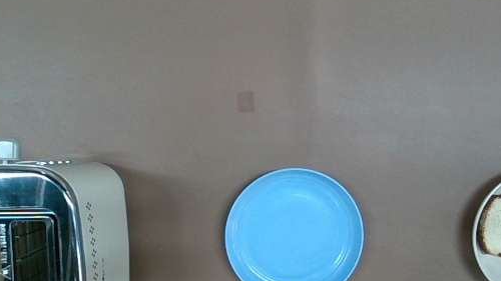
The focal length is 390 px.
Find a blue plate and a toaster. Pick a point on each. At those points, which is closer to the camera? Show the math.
Blue plate: at (295, 222), depth ≈ 57.1 cm
Toaster: at (54, 215), depth ≈ 38.8 cm
Depths: 38.8 < 57.1
Closer: toaster
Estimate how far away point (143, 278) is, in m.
0.580
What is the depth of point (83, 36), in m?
0.550
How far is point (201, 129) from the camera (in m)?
0.564
